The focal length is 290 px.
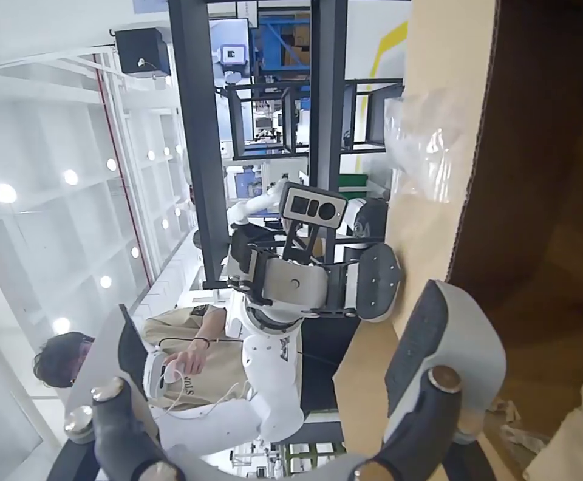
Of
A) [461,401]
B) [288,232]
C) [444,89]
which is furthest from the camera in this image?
[288,232]

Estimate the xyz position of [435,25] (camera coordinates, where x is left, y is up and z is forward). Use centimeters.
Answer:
(-8.3, 12.4, 17.4)

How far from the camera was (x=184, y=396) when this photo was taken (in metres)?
0.854

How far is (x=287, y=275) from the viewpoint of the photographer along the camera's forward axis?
26.2cm

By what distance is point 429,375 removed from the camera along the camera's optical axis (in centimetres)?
7.3

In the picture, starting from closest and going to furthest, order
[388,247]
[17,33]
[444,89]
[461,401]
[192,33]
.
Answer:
[461,401]
[444,89]
[388,247]
[192,33]
[17,33]

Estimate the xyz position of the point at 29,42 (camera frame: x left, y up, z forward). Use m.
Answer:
(2.663, 2.027, 2.848)

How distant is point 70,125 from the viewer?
13.336 ft

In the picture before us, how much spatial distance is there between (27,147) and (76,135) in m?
0.935

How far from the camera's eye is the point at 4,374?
112.74 inches

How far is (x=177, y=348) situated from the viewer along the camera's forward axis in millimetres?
928

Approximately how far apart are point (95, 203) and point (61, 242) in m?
0.929

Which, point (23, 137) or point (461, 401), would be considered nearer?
point (461, 401)

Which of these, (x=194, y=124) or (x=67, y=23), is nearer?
(x=194, y=124)

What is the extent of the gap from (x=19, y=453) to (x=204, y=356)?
420.3cm

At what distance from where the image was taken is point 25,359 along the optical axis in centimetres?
293.1

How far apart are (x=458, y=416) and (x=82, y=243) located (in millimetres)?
5096

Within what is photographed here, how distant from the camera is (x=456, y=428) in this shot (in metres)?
0.069

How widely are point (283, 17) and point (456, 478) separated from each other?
369.7 centimetres

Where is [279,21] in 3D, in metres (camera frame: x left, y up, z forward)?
(0.127, 2.151, 2.991)

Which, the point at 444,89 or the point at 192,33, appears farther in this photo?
the point at 192,33

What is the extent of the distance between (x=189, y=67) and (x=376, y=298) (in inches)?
26.74

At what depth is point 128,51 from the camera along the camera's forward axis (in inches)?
117.28
